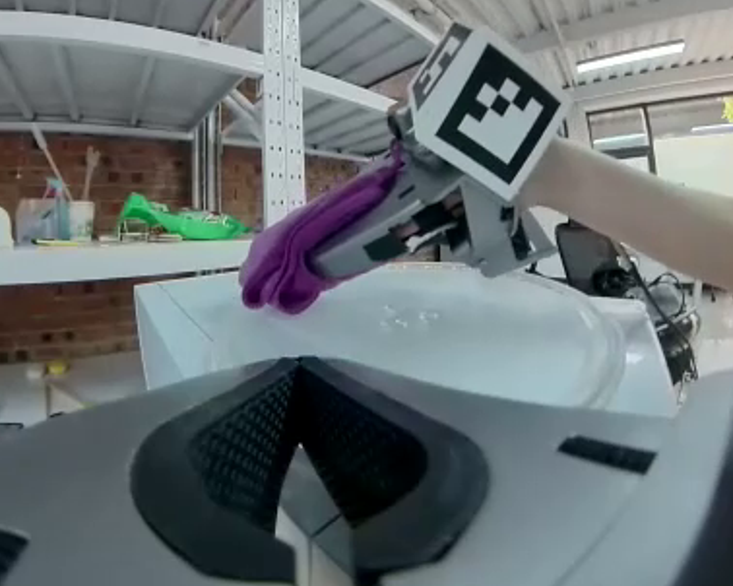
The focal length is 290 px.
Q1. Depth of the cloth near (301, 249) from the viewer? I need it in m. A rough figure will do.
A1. About 0.21 meters

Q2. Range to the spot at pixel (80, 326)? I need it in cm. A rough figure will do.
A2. About 77 centimeters

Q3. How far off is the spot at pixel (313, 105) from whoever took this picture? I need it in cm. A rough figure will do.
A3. About 78 centimeters

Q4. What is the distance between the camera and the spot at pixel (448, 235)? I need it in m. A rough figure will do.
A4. About 0.21 meters

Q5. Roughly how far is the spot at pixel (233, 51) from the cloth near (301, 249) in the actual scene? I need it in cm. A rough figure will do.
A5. About 55 centimeters

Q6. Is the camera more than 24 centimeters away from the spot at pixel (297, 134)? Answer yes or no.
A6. Yes

